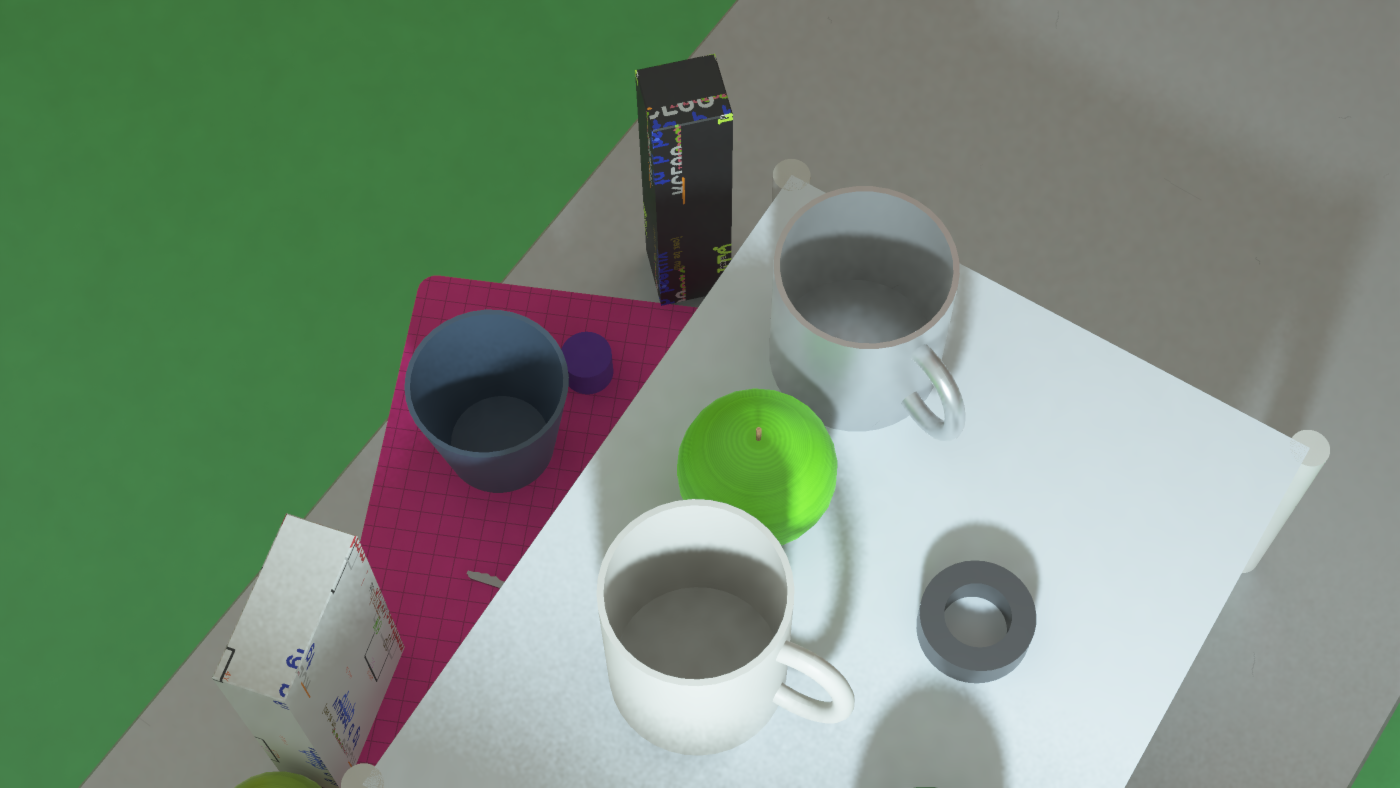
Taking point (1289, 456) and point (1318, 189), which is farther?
point (1318, 189)

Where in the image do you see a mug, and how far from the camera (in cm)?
(866, 295), 107.4 cm

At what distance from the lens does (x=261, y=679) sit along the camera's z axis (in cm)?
97.3

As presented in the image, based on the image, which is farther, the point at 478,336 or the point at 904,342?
the point at 478,336

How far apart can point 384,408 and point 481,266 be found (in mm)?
182

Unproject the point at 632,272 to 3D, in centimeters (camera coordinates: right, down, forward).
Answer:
(-4.1, -7.4, 125.9)

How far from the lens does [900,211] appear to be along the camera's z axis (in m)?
1.007

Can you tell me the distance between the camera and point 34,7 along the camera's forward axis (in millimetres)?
2259

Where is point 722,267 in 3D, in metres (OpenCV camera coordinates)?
(0.013, -0.074, 1.223)

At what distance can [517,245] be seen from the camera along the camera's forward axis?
2.128 m

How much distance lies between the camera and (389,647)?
44.30 inches

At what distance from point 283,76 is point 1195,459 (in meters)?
1.418

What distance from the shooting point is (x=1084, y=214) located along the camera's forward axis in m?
1.274

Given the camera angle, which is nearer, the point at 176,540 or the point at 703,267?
the point at 703,267

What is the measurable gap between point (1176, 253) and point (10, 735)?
1197 mm

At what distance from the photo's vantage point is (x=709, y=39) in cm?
133.1

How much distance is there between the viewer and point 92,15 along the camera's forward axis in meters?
2.254
